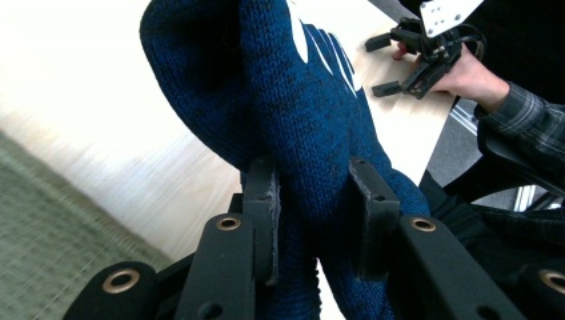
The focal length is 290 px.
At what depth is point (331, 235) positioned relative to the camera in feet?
0.30

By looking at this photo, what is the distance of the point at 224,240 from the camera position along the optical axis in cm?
6.5

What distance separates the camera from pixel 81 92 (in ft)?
1.10

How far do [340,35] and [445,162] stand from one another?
3.501 feet

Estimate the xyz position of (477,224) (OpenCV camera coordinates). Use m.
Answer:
(0.352, 0.116, 0.518)

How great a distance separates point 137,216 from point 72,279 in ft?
0.25

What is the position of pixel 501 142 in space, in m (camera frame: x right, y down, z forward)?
(0.367, -0.031, 0.480)

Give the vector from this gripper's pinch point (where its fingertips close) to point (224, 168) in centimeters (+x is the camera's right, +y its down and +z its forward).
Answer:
(-8.1, 0.3, 24.0)

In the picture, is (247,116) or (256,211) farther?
(247,116)

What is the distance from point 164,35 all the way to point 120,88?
1.008 feet

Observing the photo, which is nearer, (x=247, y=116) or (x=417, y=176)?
(x=247, y=116)

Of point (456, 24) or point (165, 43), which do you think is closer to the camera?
point (165, 43)

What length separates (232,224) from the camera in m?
0.07

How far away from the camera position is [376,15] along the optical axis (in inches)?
20.74

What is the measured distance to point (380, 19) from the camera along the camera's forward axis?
526 millimetres

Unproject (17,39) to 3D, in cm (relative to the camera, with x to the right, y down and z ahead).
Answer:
(-30.9, -14.1, 33.6)

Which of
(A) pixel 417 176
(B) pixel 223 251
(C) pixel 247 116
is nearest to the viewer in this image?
(B) pixel 223 251

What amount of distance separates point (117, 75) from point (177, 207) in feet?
0.60

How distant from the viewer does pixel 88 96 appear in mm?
337

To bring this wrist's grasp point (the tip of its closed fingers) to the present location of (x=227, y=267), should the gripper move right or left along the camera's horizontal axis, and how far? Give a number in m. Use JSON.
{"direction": "left", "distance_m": 0.021}

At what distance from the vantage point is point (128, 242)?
298 millimetres

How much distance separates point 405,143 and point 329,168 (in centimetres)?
40.3

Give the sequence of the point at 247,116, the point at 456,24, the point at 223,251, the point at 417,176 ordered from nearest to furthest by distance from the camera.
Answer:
1. the point at 223,251
2. the point at 247,116
3. the point at 456,24
4. the point at 417,176

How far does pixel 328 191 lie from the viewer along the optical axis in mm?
88

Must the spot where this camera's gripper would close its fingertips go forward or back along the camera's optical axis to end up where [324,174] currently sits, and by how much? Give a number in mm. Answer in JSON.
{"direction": "back", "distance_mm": 27}

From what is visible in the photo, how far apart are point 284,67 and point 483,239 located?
57.9cm

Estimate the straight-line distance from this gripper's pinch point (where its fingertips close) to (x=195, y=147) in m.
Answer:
0.27
